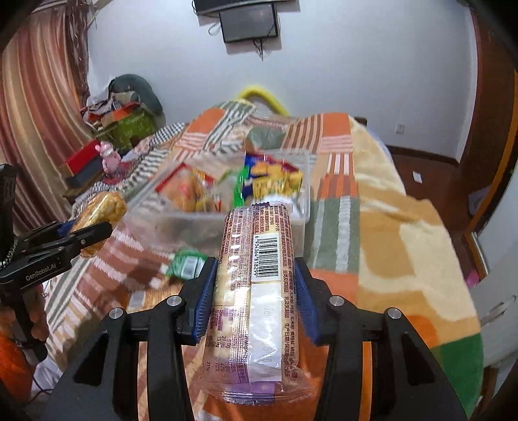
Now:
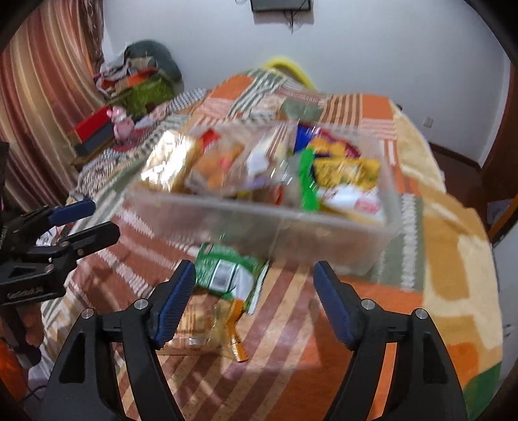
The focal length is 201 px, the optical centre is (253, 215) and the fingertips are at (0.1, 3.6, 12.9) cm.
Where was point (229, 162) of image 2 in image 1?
[188, 187]
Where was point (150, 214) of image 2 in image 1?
[139, 231]
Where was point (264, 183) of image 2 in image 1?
[212, 198]
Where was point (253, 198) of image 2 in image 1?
[205, 210]
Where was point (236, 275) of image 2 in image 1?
[198, 266]
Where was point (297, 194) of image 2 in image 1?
[229, 204]
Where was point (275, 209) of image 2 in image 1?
[219, 215]
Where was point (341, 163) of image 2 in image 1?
[272, 179]
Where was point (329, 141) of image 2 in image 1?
[269, 164]
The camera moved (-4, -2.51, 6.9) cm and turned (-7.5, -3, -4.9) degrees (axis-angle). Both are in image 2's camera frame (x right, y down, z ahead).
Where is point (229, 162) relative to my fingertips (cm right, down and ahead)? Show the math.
Same point in image 1: (188, 187)
Lens distortion: small
With the camera's turn undone = (188, 187) rotated by (7.5, 3, 4.9) degrees = (202, 155)
Disparity in x = 202 − 229 = -27 px
Pixels from centre = 202 − 253 = -51 px
Depth = (focal length × move right − pixels from centre × move ahead) / disparity = (201 × (-4) − (-51) × 6.9) / (-27) = (-804 − (-351.9)) / (-27) = -452.1 / (-27) = 16.7 cm
Right of the camera = (x − centre x) × depth / focal length = (229 − 253) × 16.7 / 201 = -2.0 cm
Down from the camera = (y − centre y) × depth / focal length = (162 − 215) × 16.7 / 201 = -4.4 cm
Offset = (right, down, depth) − fingertips = (-2.0, -4.4, 16.7) − (0.1, 3.6, 12.9) = (-2.1, -8.0, 3.8) cm
Between the fingers? no
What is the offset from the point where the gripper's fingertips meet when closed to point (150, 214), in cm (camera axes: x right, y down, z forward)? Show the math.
Same point in image 1: (139, 231)
Lens distortion: large, but it has little effect on this depth
With the camera's turn undone = (139, 231) rotated by (7.5, 3, 4.9) degrees = (153, 195)
Disparity in y = 195 − 214 = -19 px
Pixels from centre = 195 − 215 = -20 px
Depth = (focal length × move down − pixels from centre × move ahead) / disparity = (201 × (-2.51) − (-20) × 6.9) / (-19) = (-504.51 − (-138)) / (-19) = -366.51 / (-19) = 19.3 cm
Right of the camera ≈ -11.0 cm
Down from the camera ≈ -0.1 cm
Offset = (right, down, depth) − fingertips = (-11.0, -0.1, 19.3) − (0.1, 3.6, 12.9) = (-11.1, -3.7, 6.4) cm
Between the fingers? no
